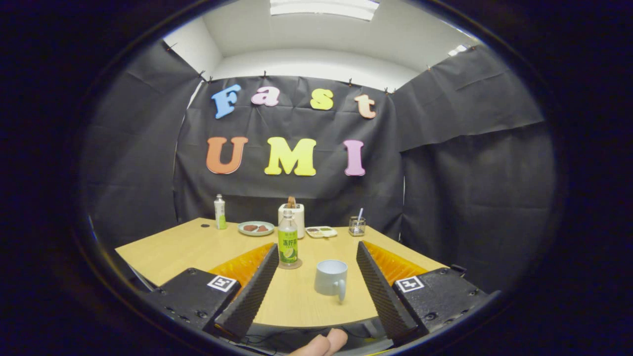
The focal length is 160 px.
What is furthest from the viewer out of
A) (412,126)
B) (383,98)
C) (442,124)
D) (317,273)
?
(383,98)

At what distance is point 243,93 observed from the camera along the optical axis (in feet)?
3.29

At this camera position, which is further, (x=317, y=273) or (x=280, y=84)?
(x=280, y=84)

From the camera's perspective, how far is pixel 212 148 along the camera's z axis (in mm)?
921

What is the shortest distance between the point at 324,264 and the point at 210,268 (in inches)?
13.64

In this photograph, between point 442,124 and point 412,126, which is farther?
point 412,126

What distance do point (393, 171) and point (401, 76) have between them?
56.29 inches

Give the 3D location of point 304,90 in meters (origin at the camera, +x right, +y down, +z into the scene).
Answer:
(-0.139, -0.871, 1.114)

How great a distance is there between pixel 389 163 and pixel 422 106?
1.979 ft

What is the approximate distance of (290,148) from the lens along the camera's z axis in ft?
3.46

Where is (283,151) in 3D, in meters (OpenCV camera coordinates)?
(-0.254, -0.233, 1.046)

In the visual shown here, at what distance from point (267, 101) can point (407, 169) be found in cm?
125.4

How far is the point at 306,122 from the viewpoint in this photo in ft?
3.61

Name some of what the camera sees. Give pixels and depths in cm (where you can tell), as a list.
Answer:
- pale grey-blue cup [331,278]: 28.1 cm
- green label [219,212]: 70.2 cm
- wooden table [188,247]
- small tray [321,231]: 80.6 cm
- white container [288,219]: 47.1 cm
- clear bottle [288,240]

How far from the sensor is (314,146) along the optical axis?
1.09 m

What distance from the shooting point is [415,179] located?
3.357 feet

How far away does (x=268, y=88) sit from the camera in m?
1.05

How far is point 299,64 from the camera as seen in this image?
44.86 inches
